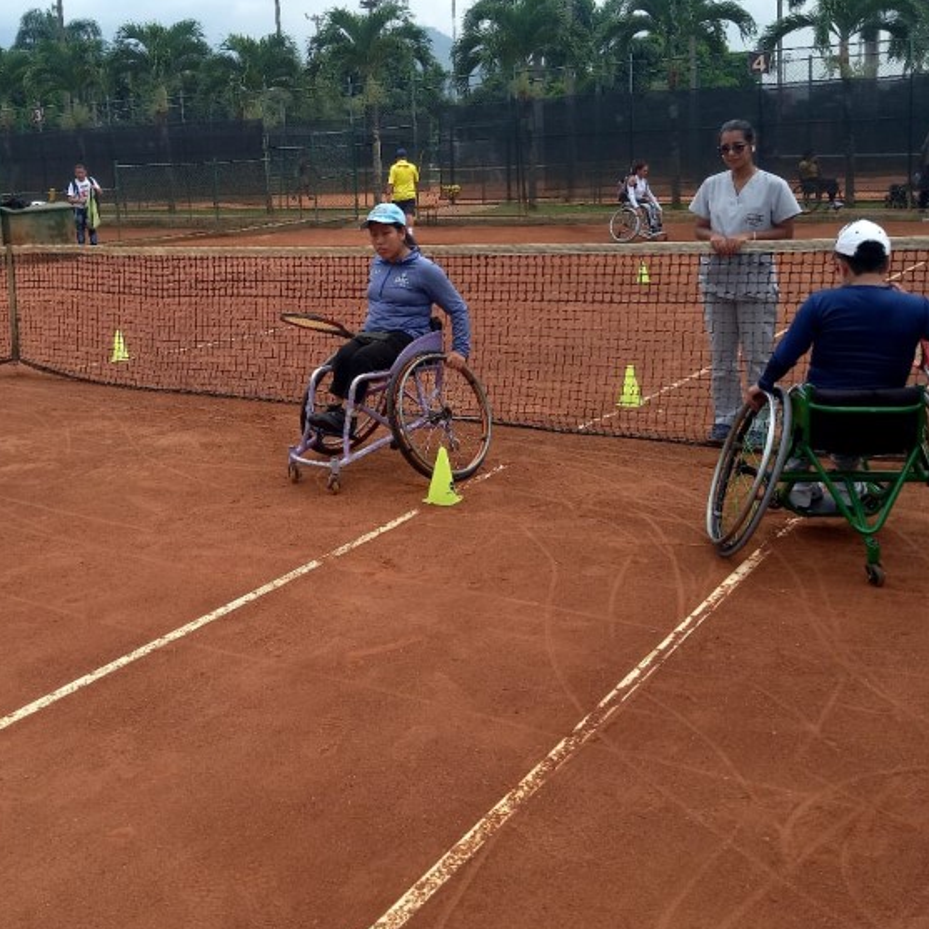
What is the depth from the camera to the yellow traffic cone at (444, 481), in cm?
652.7
